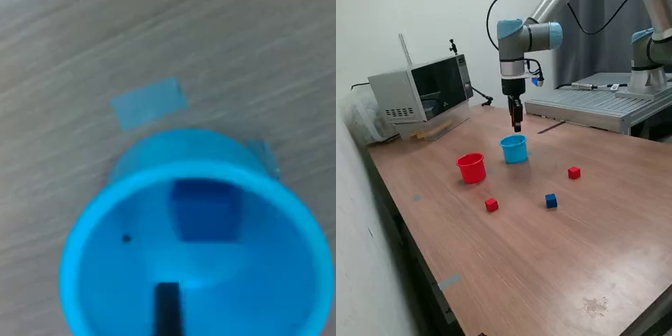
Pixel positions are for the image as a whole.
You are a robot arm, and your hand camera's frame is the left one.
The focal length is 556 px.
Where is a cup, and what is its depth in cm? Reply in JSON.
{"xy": [94, 266], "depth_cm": 23.0}
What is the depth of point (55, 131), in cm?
26.9
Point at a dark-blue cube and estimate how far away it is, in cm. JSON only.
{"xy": [204, 211], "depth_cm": 24.2}
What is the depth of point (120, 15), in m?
0.25
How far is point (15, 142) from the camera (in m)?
0.27
